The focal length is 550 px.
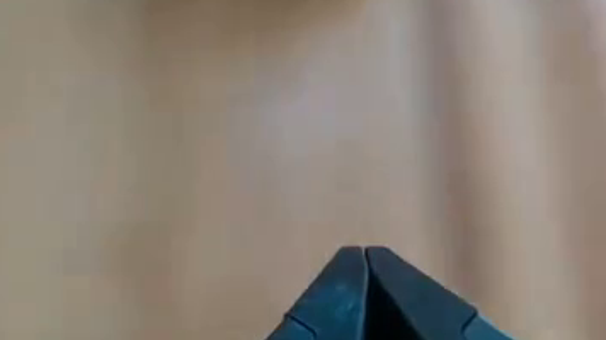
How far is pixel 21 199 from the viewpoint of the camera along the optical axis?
15.9 cm

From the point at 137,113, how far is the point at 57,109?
2.3cm

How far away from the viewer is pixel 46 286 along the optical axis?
154 millimetres

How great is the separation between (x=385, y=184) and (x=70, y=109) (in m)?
0.102

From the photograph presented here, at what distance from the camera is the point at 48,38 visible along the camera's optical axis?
0.175 m

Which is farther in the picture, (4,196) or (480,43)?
(480,43)

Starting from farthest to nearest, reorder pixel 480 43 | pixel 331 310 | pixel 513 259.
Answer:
pixel 480 43, pixel 513 259, pixel 331 310

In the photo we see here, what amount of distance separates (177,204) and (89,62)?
5.4 cm

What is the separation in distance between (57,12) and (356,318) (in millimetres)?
151

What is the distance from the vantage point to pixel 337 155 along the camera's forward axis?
18.4 centimetres

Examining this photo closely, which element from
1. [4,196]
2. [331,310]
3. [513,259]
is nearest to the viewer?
[331,310]

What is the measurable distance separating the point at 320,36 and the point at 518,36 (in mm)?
80

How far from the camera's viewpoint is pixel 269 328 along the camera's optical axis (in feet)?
0.535

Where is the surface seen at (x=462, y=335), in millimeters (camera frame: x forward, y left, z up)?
(68, -20, -21)

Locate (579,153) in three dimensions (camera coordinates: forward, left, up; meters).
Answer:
(0.204, -0.104, 0.006)

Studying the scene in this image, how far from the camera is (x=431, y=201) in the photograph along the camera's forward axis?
7.31 inches

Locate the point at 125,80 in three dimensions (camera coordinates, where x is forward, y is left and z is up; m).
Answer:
(0.176, 0.056, 0.028)

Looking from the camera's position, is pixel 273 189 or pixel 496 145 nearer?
pixel 273 189

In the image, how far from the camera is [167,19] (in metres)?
0.185

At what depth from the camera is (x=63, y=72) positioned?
0.172 meters

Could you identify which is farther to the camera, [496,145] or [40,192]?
[496,145]

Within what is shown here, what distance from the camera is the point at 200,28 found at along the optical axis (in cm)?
18.7

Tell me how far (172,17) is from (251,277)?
9.0 centimetres
